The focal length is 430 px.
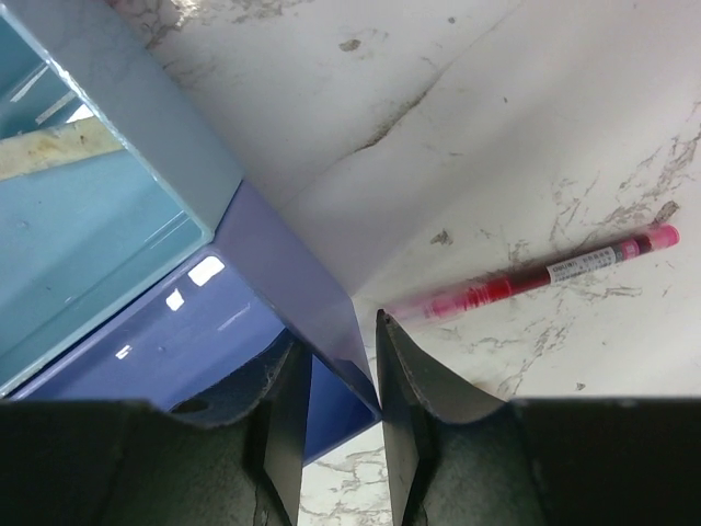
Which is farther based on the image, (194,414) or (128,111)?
(128,111)

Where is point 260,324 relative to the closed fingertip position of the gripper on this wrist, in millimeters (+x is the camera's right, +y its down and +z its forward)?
(-37, 6, 39)

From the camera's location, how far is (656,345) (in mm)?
218

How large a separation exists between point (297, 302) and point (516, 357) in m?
0.137

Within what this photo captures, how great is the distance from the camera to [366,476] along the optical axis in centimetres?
23.9

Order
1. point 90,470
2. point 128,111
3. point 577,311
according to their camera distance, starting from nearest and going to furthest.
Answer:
point 90,470 → point 128,111 → point 577,311

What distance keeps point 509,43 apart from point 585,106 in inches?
1.61

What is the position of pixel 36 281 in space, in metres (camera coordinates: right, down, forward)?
(-0.127, 0.007, 0.172)

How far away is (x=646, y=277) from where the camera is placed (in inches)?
7.93

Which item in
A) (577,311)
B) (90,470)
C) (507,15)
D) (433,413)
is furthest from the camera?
(577,311)

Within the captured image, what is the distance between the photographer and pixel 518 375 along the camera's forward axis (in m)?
0.218

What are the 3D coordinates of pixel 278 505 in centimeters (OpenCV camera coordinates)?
(-1.3, 4.4, 7.8)

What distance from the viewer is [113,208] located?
16.3 centimetres

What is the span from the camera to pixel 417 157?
6.70 inches

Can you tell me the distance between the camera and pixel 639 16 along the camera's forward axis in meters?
0.156

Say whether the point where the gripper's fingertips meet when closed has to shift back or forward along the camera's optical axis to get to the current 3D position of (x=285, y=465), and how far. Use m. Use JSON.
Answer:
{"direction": "back", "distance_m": 0.064}

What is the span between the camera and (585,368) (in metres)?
0.221

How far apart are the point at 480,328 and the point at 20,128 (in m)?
0.202

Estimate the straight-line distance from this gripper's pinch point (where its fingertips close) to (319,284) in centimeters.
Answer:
1.9

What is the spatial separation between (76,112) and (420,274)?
0.145m

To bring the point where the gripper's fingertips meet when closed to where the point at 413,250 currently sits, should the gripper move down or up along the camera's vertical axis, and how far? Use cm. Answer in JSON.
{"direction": "up", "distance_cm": 2.7}

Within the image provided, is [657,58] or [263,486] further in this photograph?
[657,58]

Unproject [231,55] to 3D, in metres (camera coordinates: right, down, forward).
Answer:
(-0.041, -0.074, 0.151)

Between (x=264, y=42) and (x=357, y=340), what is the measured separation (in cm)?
11.2

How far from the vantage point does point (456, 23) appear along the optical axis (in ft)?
0.500

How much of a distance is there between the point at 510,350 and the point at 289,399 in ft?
0.504
